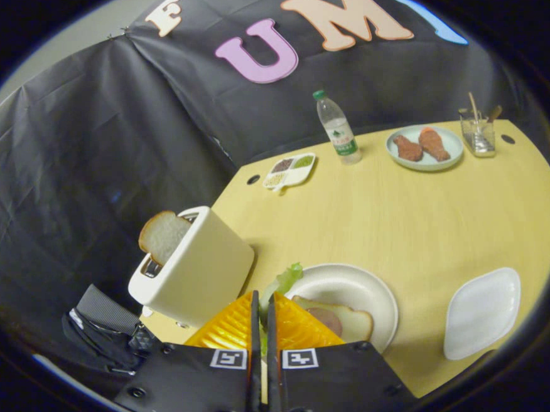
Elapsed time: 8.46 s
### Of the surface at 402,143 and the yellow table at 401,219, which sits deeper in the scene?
the surface at 402,143

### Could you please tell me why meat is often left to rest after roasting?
Resting helps the meat keep its juices when it is cut.

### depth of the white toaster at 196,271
10.8 in

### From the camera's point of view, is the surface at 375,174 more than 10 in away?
yep

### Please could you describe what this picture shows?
A gripper holds a green leaf over a plate with a slice of bread and a round pinkish slice, on a table with a white toaster, a bottle and several dishes of food, in front of a black backdrop with colourful letters.

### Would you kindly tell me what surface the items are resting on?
They are on a light yellow, wood-look table.

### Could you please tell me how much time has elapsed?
The elapsed time is 8.46 s.

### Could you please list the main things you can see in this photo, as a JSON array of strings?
["toaster", "bread slices", "plastic bottle with a green cap", "divided dish", "plate with two brown pieces of food", "glass container with utensils", "round plate", "white rectangular dish", "green leaf", "gripper with yellow fingers", "colourful letters", "table"]

